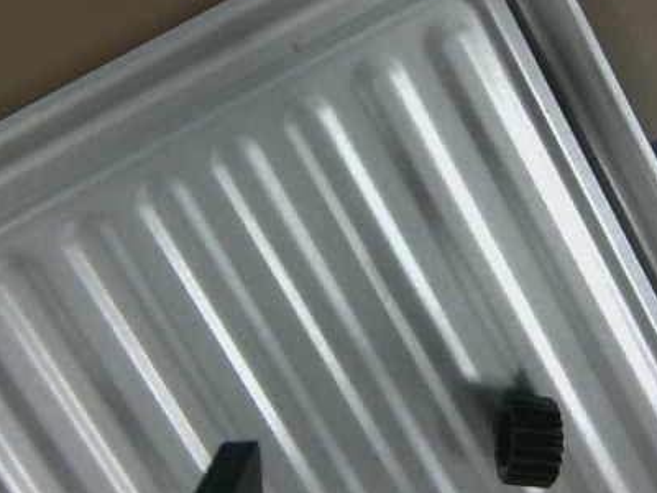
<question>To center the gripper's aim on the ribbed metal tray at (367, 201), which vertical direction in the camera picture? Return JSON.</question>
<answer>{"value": "up"}</answer>
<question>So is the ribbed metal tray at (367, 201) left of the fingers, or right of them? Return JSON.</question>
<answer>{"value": "left"}</answer>
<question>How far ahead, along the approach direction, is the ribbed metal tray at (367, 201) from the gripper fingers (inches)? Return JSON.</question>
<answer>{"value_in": 1.5}</answer>
